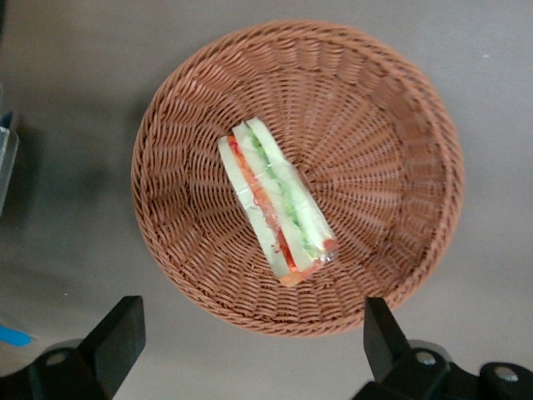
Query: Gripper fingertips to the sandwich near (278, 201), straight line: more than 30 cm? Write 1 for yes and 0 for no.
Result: 0
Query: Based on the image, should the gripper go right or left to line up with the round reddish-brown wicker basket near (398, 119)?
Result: right
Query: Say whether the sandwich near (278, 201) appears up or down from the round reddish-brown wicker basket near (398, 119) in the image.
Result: down
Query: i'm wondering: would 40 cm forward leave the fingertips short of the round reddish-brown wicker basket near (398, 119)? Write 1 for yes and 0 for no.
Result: 0
